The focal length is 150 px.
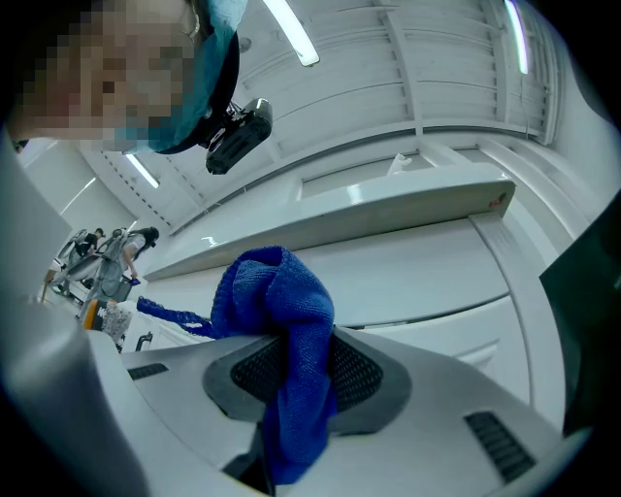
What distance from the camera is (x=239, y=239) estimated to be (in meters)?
0.185

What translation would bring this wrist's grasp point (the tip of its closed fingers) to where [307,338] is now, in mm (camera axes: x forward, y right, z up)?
(-22, 4, 0)

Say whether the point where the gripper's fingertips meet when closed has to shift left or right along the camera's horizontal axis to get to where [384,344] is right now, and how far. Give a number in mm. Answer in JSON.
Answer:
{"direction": "right", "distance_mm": 47}

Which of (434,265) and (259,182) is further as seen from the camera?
(259,182)

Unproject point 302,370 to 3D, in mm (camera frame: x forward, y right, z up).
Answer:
(81, -6, -76)

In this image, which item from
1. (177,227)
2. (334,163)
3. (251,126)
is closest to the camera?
(251,126)

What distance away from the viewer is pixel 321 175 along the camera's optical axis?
1.893m

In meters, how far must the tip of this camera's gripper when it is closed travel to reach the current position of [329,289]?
0.045

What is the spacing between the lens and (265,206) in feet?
4.971

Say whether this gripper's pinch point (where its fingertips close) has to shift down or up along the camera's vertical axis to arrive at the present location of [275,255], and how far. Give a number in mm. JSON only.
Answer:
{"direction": "up", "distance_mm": 52}

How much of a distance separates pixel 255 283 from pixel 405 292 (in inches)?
4.63

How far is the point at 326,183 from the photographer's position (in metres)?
1.578

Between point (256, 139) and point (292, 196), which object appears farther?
point (292, 196)

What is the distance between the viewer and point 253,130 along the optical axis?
0.112 m

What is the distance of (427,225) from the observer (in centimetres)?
13.7

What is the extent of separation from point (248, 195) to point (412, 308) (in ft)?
7.780

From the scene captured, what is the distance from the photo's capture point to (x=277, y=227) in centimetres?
16.4

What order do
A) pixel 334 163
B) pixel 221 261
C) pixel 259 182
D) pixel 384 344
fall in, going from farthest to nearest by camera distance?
1. pixel 259 182
2. pixel 334 163
3. pixel 221 261
4. pixel 384 344

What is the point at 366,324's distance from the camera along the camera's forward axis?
0.108 m

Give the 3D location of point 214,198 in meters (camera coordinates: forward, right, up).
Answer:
(2.409, -1.851, 1.060)

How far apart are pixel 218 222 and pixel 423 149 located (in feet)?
9.817

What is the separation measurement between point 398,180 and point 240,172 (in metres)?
2.709

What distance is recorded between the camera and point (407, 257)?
5.05 inches

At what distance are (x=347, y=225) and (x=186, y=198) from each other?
361.5cm

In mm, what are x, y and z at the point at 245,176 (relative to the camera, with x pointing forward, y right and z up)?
(2181, -1126, 1313)

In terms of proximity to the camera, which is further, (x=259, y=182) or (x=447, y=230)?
(x=259, y=182)

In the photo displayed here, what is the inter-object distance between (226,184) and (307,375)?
3013mm
